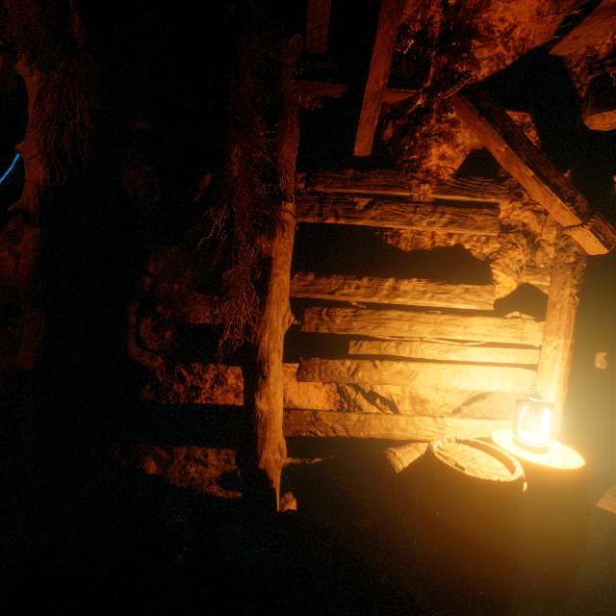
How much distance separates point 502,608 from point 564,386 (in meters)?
1.78

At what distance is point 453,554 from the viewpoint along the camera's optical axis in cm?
200

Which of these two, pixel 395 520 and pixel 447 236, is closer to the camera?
pixel 395 520

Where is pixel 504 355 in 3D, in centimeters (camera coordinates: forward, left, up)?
(299, -191, -46)

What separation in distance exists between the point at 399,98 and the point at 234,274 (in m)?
2.04

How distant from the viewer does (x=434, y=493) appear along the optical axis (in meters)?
2.14

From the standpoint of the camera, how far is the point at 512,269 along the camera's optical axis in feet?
9.71

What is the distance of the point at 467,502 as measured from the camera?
1.98m

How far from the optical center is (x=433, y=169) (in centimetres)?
275

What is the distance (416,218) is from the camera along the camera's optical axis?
2850mm

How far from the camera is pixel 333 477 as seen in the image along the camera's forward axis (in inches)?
138

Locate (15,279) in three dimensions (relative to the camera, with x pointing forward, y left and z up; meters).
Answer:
(2.93, 2.78, 0.27)

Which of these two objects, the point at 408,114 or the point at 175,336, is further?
the point at 175,336

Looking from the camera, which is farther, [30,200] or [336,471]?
[336,471]

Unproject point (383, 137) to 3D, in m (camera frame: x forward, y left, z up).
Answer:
(2.84, -0.70, 1.58)

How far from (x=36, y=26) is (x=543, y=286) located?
4.53 meters

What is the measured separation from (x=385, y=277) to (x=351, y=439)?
2.00 metres

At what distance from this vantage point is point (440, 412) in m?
3.58

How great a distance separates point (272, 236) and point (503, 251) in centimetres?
220

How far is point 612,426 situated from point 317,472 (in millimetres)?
3657

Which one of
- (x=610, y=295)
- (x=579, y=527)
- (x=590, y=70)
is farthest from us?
(x=610, y=295)

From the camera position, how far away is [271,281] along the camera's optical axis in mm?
2502

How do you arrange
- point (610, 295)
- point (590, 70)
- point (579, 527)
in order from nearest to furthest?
point (579, 527), point (590, 70), point (610, 295)
